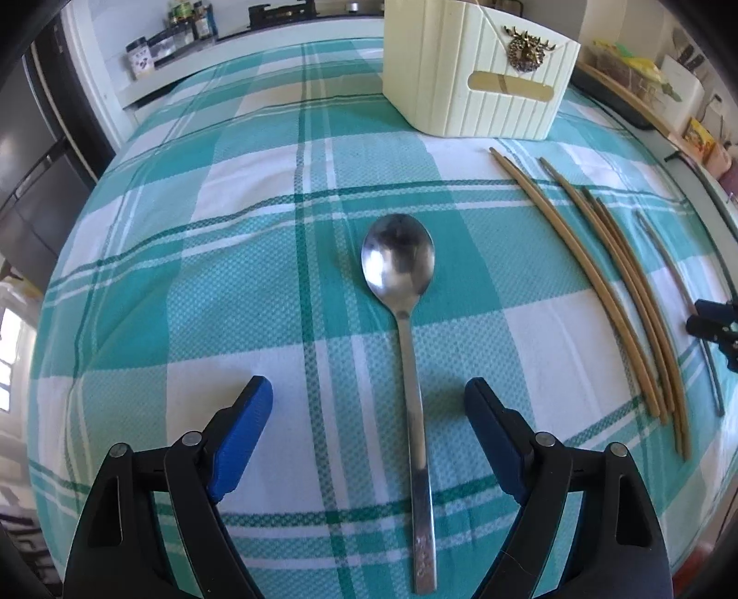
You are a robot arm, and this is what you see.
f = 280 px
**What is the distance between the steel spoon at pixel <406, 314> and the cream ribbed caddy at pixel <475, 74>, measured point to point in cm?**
Approximately 18.8 centimetres

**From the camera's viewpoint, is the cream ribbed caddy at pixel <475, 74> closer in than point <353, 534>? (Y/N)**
N

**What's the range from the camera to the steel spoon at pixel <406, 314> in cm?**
Approximately 13.0 centimetres

